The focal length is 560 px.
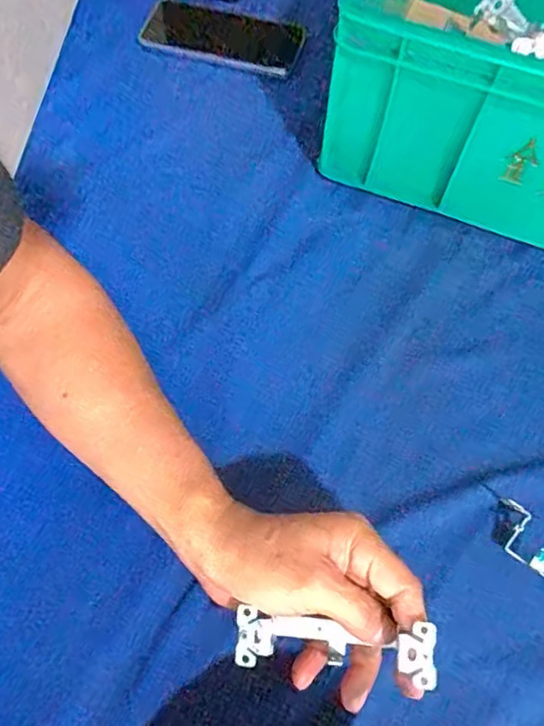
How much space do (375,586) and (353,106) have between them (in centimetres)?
36.7

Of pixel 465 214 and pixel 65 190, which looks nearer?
pixel 465 214

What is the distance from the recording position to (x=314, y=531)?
0.980 ft

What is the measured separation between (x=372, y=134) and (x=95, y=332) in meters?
0.285

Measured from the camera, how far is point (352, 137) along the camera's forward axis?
493 millimetres

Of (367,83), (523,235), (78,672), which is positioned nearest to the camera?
(78,672)

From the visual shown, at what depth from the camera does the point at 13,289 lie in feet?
1.230

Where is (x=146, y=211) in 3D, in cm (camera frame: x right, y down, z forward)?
(-12.8, -15.1, 58.1)

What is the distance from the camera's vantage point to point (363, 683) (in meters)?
0.292

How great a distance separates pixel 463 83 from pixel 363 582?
34.9 cm

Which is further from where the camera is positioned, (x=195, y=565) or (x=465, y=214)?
(x=465, y=214)

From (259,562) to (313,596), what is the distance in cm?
3.4

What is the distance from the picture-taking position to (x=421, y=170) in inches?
19.44

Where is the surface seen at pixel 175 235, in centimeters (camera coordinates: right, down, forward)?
(-9.8, -12.5, 57.3)

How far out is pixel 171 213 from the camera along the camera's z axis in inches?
22.87

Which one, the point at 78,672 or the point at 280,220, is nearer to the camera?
the point at 78,672

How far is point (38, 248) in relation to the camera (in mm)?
380

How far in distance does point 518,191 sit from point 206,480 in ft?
1.153

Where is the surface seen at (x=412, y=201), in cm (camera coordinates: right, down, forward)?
(12.4, -14.1, 51.7)

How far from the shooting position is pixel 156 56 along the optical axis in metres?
0.618

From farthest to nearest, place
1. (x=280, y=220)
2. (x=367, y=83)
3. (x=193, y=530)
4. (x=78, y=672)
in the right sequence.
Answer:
1. (x=280, y=220)
2. (x=367, y=83)
3. (x=78, y=672)
4. (x=193, y=530)

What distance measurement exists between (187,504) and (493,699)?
0.234 meters

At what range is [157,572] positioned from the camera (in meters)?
0.377
